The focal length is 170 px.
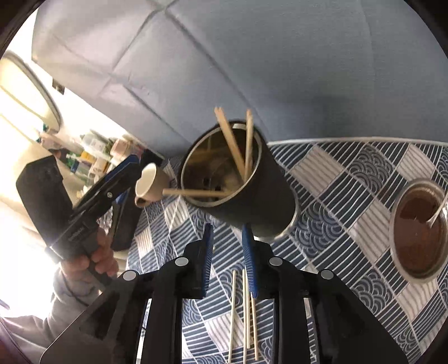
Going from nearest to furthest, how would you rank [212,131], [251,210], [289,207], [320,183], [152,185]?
[251,210], [212,131], [289,207], [320,183], [152,185]

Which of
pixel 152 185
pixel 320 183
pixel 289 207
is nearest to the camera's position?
pixel 289 207

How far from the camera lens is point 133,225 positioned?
0.480 metres

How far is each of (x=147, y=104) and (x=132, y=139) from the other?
22.3 centimetres

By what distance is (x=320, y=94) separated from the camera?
0.188 metres

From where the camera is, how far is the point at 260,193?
156 mm

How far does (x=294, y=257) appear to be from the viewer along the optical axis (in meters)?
0.230

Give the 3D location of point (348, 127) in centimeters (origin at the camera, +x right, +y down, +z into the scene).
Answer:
(21.1, -9.8, 22.1)

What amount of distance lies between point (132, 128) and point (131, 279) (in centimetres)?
46.1

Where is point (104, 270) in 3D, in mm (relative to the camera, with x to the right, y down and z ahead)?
(-153, 108, 162)

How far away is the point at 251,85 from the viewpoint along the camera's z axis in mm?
216

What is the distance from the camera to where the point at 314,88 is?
18.2 centimetres

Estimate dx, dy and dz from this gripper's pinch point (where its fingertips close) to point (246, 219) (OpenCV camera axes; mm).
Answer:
(24, -2, 48)

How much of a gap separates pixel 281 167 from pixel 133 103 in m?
0.338

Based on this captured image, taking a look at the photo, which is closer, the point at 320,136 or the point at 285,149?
the point at 320,136

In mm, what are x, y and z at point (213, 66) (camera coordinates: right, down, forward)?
(-14, -165, 196)

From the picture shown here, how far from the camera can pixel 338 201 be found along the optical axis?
225 millimetres

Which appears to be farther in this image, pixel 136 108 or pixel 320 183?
pixel 136 108

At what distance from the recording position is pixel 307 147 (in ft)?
0.953

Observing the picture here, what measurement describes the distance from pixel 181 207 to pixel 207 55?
0.333 metres

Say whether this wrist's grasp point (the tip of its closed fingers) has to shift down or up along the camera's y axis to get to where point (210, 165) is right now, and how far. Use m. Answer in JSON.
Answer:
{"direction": "up", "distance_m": 0.062}

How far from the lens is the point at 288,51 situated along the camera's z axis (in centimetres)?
14.5

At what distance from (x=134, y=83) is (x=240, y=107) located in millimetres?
206

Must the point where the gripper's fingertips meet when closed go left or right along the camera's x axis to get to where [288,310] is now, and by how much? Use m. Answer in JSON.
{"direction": "right", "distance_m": 0.023}

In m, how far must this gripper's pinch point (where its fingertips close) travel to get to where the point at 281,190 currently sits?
0.092

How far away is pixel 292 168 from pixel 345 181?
3.97 inches

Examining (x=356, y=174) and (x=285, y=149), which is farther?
(x=285, y=149)
